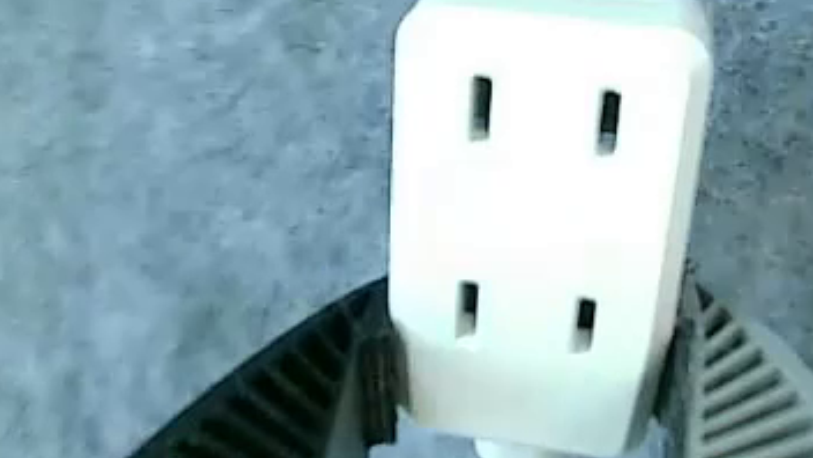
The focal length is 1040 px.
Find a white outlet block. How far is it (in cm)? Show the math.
Pixel: (553, 93)
Edges: (392, 204), (686, 232)
Size in pixels = √((686 − 392)² + (232 − 204)²) = 295 px
Actual size ≈ 3.2 cm
Distance = focal length × actual size ÷ size in pixels = 1040 × 3.2 ÷ 295 = 11.3 cm
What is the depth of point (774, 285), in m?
0.154
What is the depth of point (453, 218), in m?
0.112
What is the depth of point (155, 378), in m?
0.188
